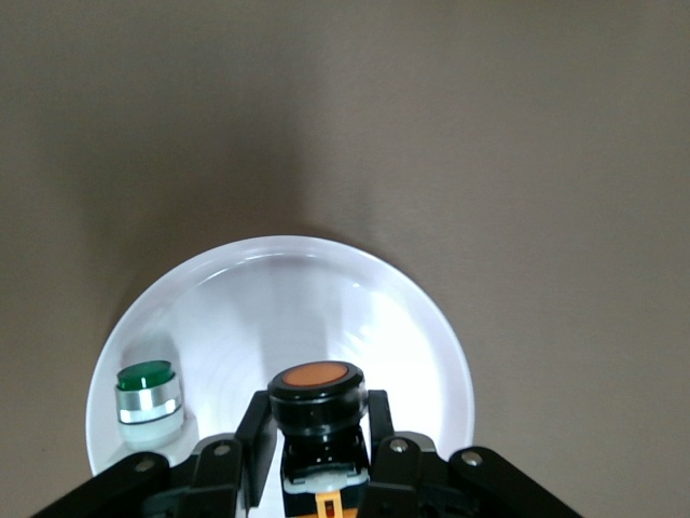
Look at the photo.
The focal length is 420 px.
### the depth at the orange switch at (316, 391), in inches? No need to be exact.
5 in

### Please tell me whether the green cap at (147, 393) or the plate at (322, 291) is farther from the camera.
The plate

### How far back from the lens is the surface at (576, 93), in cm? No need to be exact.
22 cm

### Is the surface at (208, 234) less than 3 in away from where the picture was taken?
No

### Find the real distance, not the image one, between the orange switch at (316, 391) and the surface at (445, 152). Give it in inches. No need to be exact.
5 in

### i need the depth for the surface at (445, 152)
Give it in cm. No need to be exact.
21 cm

